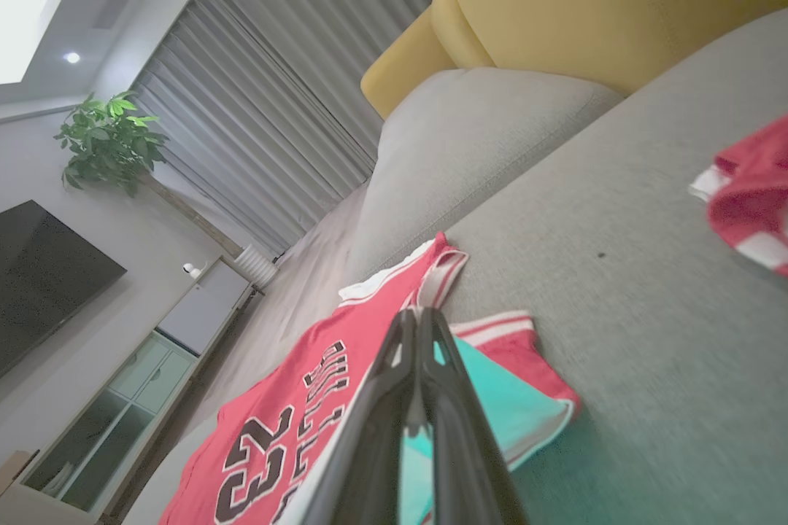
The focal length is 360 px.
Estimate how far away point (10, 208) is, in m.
2.075
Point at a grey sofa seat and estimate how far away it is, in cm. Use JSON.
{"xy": [716, 362], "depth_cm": 13.7}
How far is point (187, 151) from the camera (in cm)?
345.0
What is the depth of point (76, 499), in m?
1.567
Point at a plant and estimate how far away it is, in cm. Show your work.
Pixel: (110, 139)
Opposite edges: (104, 182), (116, 95)
Size in pixels = √((116 − 104)² + (182 − 95)²) = 88 px
Physical size ≈ 67.9 cm
Depth = focal length × physical size ÷ size in pixels = 360 × 67.9 ÷ 88 = 277.8 cm
